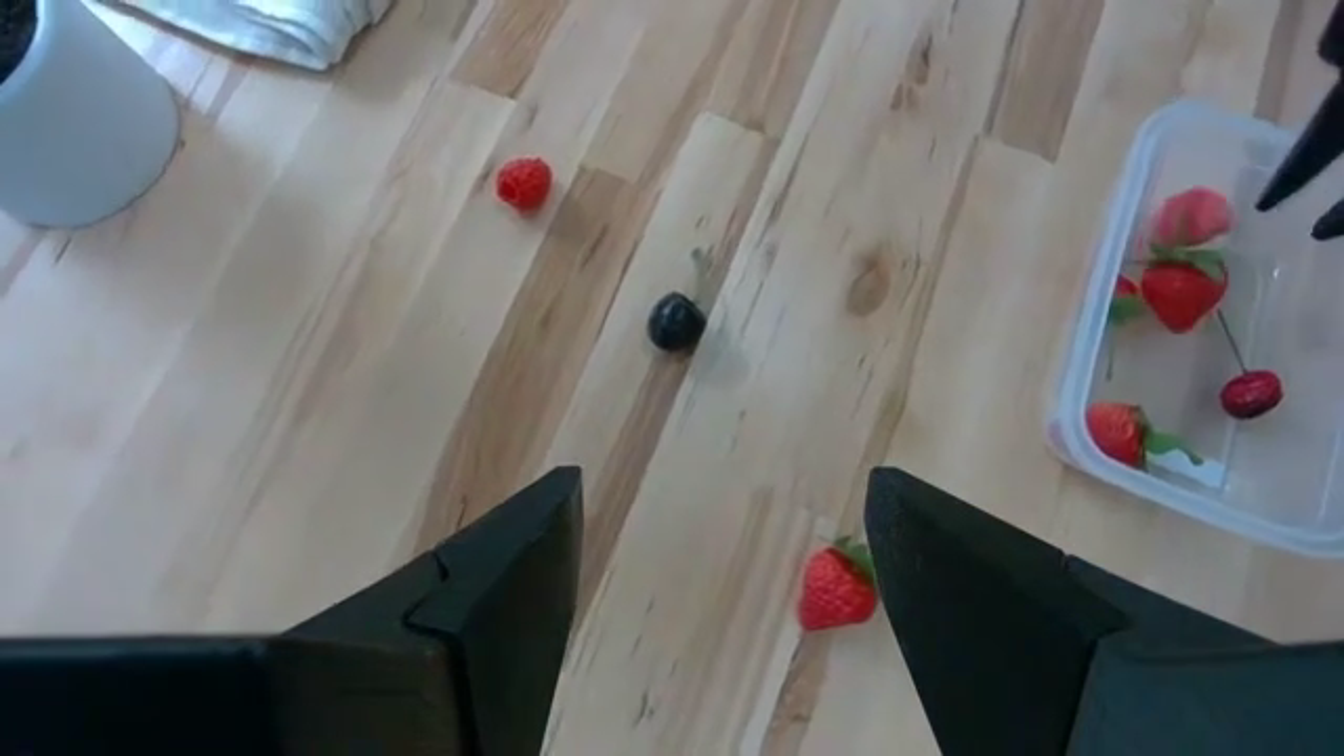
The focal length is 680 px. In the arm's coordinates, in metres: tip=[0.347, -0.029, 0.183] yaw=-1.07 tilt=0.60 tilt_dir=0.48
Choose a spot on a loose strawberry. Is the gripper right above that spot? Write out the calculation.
Loose strawberry: pixel (834, 589)
Going straight down, the gripper lands at: (695, 539)
Offset right in the picture ≈ 0.054 m
Offset up in the picture ≈ -0.019 m
Picture right, in the arm's axes = (cos(yaw), sin(yaw)) = (cos(-1.07), sin(-1.07)) = (0.480, -0.877)
Picture up, in the arm's axes = (-sin(yaw), cos(yaw)) = (0.877, 0.480)
Move = offset right × picture right + offset up × picture up = 0.054 × (0.480, -0.877) + (-0.019) × (0.877, 0.480) = (0.009, -0.056) m
Target = tip + move = (0.347, -0.029) + (0.009, -0.056) = (0.356, -0.085) m
Distance to move = √(0.009² + (-0.056)²) = 0.057 m
Lined up (within 0.02 m)? 0.057 ≥ 0.02, so no
